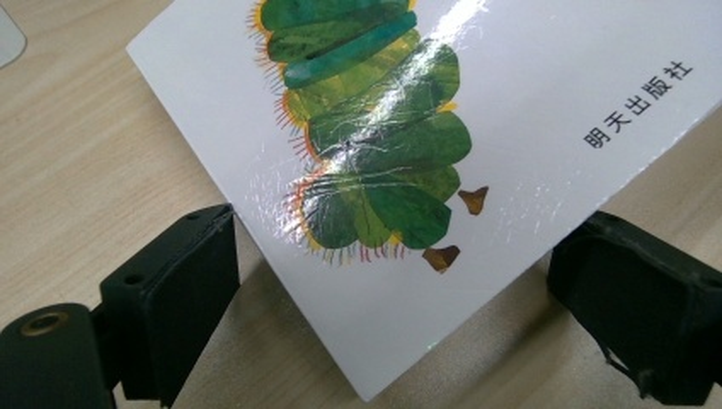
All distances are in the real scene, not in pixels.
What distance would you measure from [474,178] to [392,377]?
47mm

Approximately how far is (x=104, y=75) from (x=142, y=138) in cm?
3.5

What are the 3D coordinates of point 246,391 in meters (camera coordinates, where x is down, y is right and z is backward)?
(0.047, -0.029, -0.092)

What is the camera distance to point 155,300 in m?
0.060

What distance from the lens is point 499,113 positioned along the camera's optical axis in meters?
0.085

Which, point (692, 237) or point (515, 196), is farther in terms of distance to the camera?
point (692, 237)

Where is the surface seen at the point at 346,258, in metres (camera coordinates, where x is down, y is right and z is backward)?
(0.012, -0.003, -0.086)

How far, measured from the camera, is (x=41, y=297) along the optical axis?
0.340 feet

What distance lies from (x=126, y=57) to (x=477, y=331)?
0.509 feet

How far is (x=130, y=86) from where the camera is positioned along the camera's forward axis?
133 mm

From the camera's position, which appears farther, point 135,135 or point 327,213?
point 135,135

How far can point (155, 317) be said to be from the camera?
0.198 feet

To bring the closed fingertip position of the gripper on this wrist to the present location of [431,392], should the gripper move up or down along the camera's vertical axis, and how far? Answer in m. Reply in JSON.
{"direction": "down", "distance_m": 0.039}

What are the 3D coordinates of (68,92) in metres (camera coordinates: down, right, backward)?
(-0.041, -0.106, -0.133)

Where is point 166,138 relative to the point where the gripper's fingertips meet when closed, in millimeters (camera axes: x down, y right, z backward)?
(-30, -75, -10)

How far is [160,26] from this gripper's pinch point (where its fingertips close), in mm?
100

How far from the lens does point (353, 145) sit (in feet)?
0.304

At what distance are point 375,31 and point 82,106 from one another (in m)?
0.108

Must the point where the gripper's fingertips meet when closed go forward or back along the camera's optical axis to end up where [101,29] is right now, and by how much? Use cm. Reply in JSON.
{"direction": "forward", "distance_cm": 3.2}

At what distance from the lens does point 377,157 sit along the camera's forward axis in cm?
9.0

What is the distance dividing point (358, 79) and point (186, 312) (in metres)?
0.068

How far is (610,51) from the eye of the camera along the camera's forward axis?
0.081 meters

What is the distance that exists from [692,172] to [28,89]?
0.227 meters

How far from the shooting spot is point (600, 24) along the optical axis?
0.083 meters

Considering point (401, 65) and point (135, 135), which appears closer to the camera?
point (401, 65)
